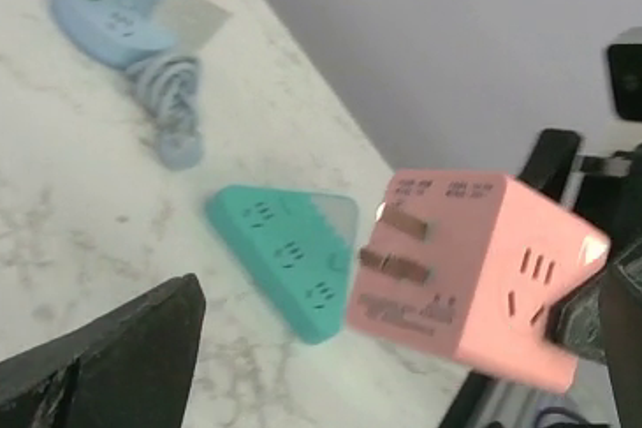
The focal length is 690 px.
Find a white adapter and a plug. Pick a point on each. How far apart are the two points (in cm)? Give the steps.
White adapter: at (190, 9), depth ≈ 57.7 cm
Plug: at (472, 254), depth ≈ 21.0 cm
Gap in the image plane ≈ 26.9 cm
Depth gap = 57.7 - 21.0 = 36.7 cm
Total distance = √(gap in the image plane² + depth gap²) = √(26.9² + 36.7²) = 45.5 cm
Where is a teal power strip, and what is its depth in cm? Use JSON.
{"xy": [292, 238], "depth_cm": 57.7}
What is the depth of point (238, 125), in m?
0.650
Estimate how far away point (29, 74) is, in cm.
51.2
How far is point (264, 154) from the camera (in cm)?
65.8
